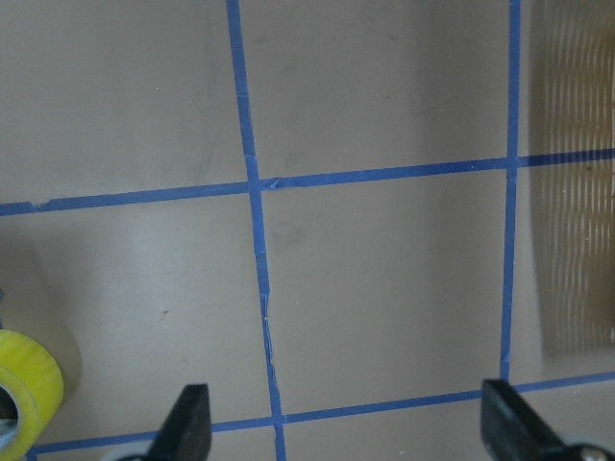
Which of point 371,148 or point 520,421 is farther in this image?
point 371,148

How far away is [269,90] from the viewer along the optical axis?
37.4 cm

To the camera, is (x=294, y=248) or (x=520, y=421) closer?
(x=520, y=421)

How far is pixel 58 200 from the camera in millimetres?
379

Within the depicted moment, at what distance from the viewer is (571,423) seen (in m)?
0.49

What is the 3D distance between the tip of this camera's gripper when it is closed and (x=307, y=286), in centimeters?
26.0

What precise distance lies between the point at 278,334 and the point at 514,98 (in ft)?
1.01

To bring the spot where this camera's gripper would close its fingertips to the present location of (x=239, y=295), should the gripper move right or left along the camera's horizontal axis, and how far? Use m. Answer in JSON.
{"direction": "left", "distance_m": 0.080}

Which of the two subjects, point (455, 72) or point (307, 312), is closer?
point (455, 72)

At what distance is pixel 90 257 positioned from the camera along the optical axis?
15.52 inches

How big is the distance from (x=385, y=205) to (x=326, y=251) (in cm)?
6.9

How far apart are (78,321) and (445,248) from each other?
1.144 feet

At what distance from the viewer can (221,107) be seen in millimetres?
374

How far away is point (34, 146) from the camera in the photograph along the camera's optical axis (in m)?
0.37

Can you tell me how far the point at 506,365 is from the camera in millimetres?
460

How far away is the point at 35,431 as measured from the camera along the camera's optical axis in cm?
38.1

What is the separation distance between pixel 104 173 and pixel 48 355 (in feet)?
0.60

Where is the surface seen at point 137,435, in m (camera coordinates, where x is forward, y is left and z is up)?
(0.441, 0.175, -0.207)

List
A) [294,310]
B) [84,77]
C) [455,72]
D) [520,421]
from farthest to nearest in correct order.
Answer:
[294,310], [455,72], [84,77], [520,421]

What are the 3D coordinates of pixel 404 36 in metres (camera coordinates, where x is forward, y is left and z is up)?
(0.374, -0.076, 0.161)

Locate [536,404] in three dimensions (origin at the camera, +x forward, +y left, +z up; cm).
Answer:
(47.6, -24.0, -19.1)

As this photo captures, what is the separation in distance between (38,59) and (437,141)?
1.109ft

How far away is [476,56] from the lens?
383mm

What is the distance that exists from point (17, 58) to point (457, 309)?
444 millimetres

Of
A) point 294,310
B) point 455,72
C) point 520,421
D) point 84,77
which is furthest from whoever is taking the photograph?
point 294,310

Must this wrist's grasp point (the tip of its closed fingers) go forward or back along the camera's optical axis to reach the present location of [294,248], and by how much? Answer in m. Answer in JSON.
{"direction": "forward", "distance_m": 0.249}

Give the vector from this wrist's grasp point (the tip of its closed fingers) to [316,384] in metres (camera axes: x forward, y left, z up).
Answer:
(0.286, 0.008, -0.098)
